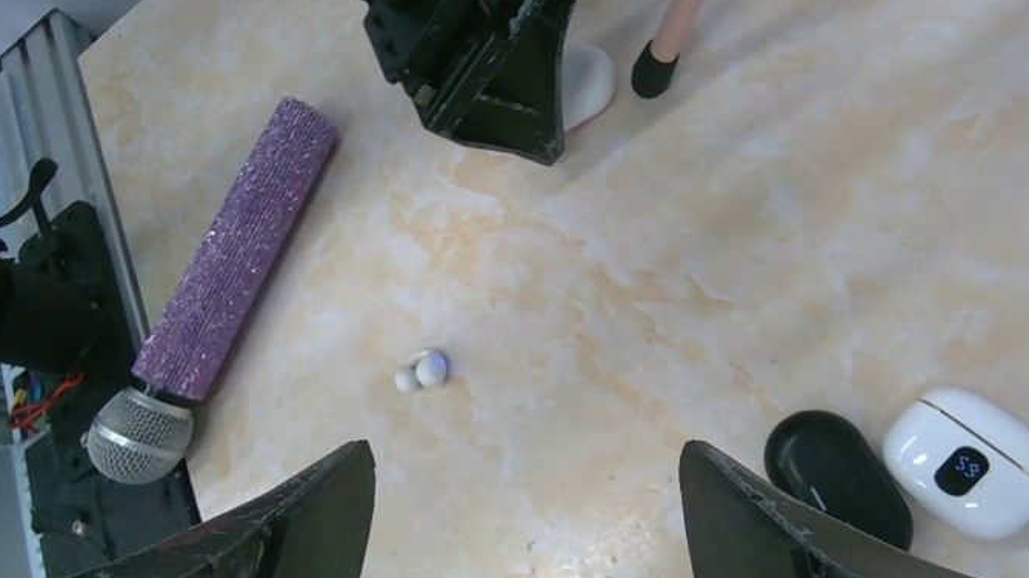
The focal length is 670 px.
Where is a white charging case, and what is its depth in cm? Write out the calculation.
Location: (972, 463)
Edge pixels: (936, 514), (1005, 410)
Apparent size = sqrt((1005 - 936)**2 + (514 - 410)**2) = 125 px
Physical size ~ 4.6 cm
Depth = focal length * physical size / apparent size = 670 * 4.6 / 125 = 24.7 cm
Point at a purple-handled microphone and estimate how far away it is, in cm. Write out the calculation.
Location: (139, 435)
Edge pixels: (113, 479), (325, 119)
Apparent size = sqrt((325 - 113)**2 + (479 - 119)**2) = 418 px
Physical size ~ 23.7 cm
Depth = focal length * physical size / apparent size = 670 * 23.7 / 418 = 38.0 cm
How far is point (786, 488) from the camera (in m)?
0.26
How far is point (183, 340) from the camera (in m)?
0.37
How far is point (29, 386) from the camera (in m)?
0.46
